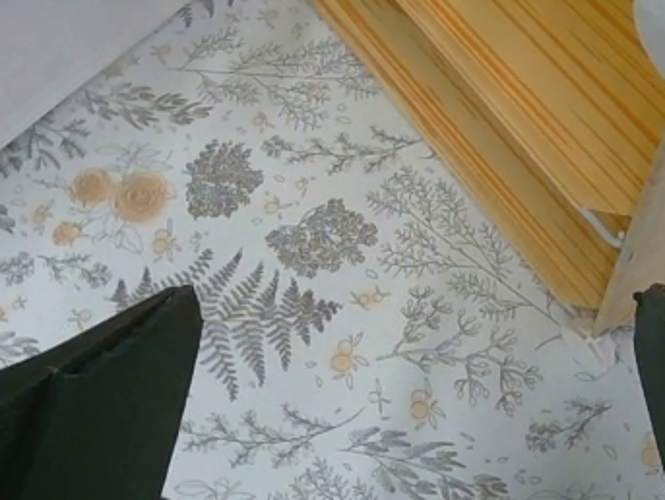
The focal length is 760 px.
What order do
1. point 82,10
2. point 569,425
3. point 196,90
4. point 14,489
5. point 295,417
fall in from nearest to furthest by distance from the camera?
point 14,489 → point 569,425 → point 295,417 → point 82,10 → point 196,90

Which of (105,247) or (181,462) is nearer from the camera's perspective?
(181,462)

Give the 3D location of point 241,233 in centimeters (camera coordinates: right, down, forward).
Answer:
(-6.1, -1.2, 53.1)

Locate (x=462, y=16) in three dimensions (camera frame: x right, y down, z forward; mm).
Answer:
(67, -120, 380)

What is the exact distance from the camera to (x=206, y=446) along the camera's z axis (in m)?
0.48

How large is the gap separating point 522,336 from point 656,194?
0.23 m

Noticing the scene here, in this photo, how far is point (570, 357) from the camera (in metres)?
0.46

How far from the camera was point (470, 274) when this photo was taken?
19.19 inches

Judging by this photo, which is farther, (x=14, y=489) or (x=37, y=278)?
(x=37, y=278)

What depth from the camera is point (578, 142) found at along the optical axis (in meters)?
0.34

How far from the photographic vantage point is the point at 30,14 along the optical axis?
1.670 feet

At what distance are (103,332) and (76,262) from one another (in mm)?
451

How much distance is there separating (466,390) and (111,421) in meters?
0.37

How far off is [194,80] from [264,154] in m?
0.09

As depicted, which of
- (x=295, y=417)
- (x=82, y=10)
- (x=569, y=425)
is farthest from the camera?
(x=82, y=10)

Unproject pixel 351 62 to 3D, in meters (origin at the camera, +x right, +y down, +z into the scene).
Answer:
(0.015, -0.141, 0.566)

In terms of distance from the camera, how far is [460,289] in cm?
48.6

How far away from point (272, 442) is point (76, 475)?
38.3 centimetres

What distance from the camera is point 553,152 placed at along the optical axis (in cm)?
34.0

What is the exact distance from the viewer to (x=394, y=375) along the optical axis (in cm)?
47.5

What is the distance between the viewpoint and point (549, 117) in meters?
0.35

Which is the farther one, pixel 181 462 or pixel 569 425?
pixel 181 462

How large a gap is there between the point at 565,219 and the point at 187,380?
370 mm
